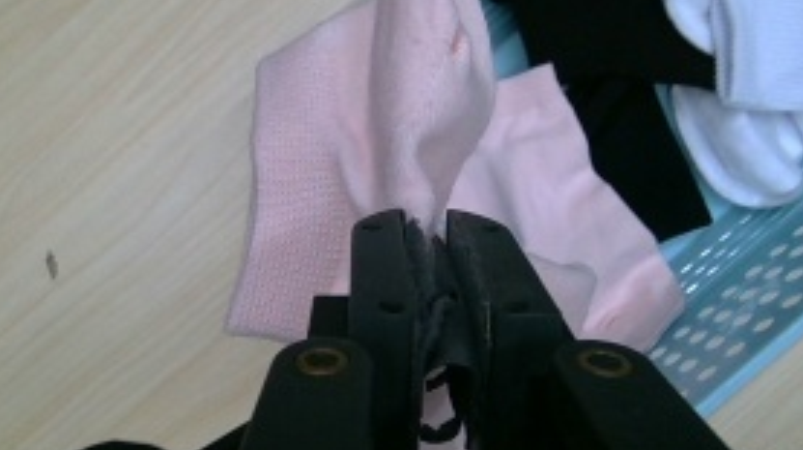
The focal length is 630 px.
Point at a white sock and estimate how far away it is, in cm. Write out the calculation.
Pixel: (743, 146)
Edge pixels: (679, 134), (801, 170)
Apparent size = sqrt((801 - 679)**2 + (170 - 134)**2) = 127 px
Real size ~ 5.9 cm
Depth = focal length * real size / apparent size = 630 * 5.9 / 127 = 29.3 cm
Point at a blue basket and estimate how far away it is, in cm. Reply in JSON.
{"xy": [769, 268], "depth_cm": 29.1}
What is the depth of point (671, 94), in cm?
32.5
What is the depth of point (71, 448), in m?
0.346
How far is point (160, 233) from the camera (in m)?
0.347
